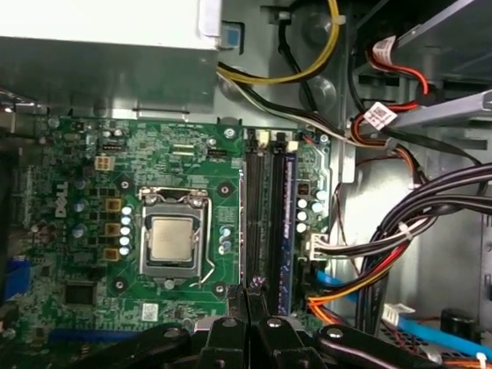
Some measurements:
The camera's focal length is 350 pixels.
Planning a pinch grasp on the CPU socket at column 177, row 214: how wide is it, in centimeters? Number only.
5
